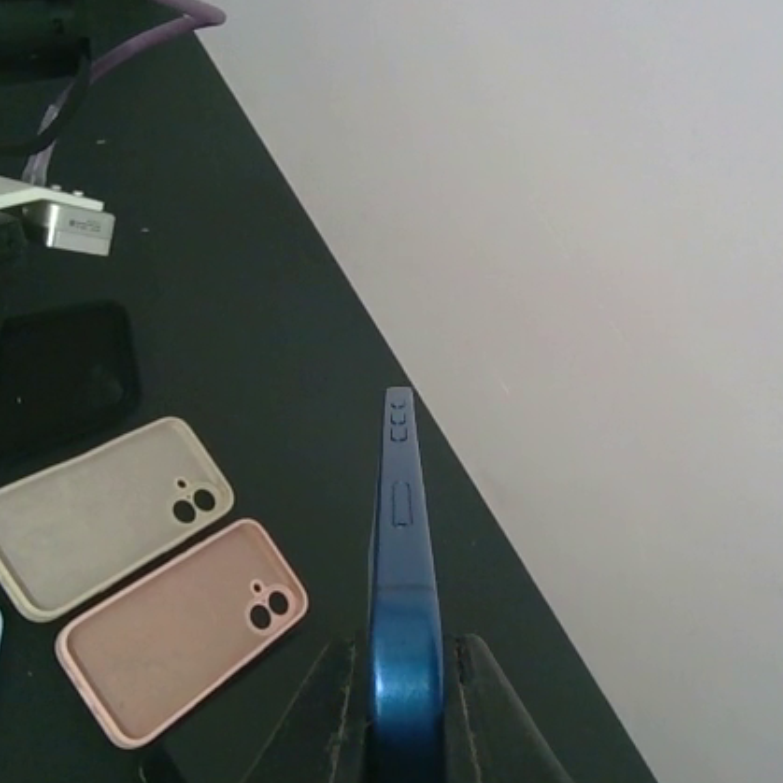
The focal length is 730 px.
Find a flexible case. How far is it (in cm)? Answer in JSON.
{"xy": [167, 641], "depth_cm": 41.7}
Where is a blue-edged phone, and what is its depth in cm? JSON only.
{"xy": [402, 610], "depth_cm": 8.6}
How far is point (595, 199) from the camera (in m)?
0.53
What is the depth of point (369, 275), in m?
0.68
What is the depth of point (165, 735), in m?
0.39
